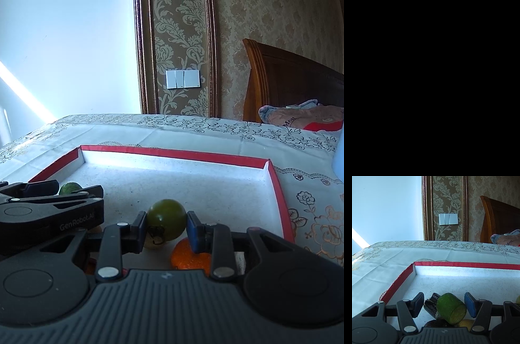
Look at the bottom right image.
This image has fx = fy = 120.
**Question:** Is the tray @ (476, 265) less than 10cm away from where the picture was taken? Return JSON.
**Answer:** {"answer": false}

